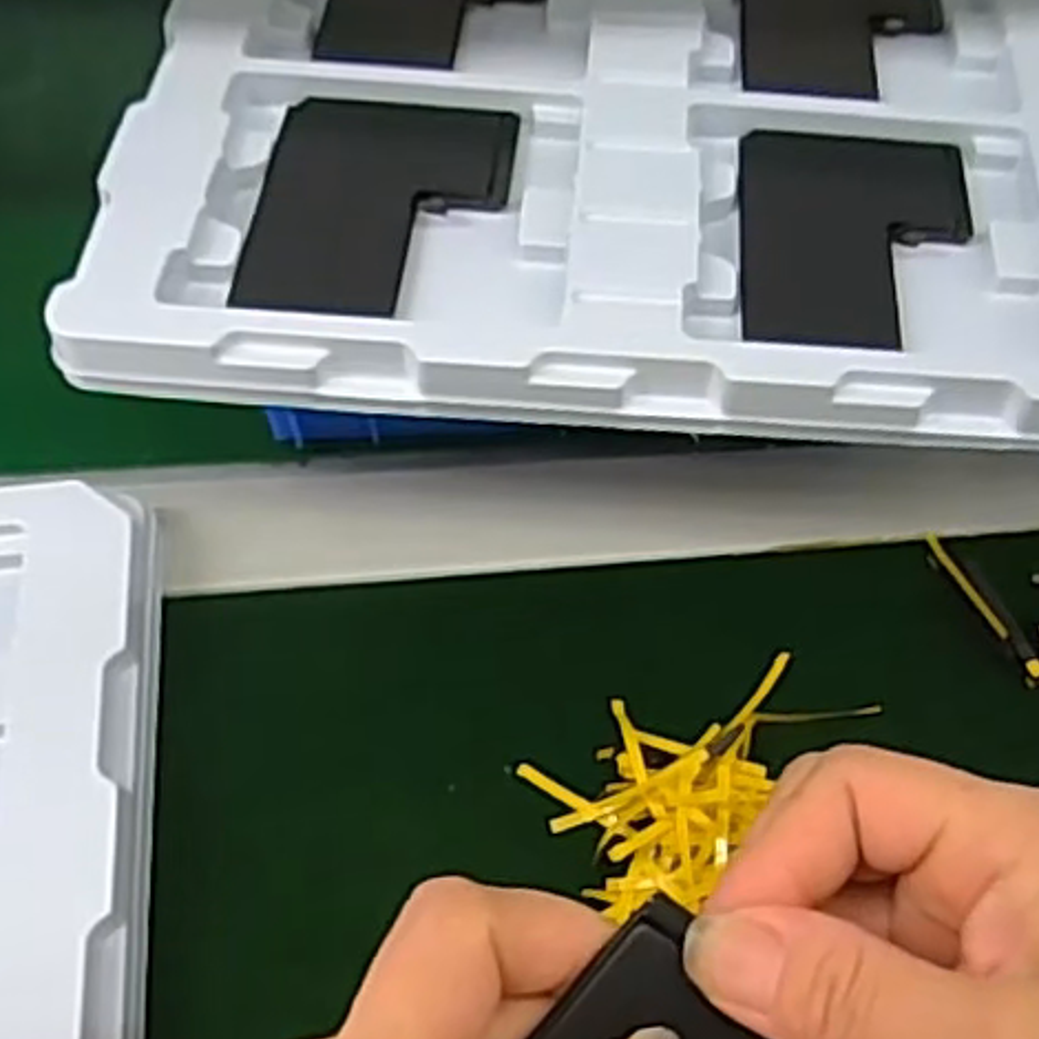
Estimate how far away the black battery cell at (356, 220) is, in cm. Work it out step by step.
Edge pixels: (255, 206), (506, 206)
Physical size ~ 6.8 cm
Apparent size = 506 - 255 = 251 px
Focal length ~ 1240 px
Depth = focal length * physical size / apparent size = 1240 * 6.8 / 251 = 33.6 cm
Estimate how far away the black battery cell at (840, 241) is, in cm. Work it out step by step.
Edge pixels: (738, 235), (973, 235)
Physical size ~ 6.6 cm
Apparent size = 973 - 738 = 235 px
Depth = focal length * physical size / apparent size = 1240 * 6.6 / 235 = 34.8 cm
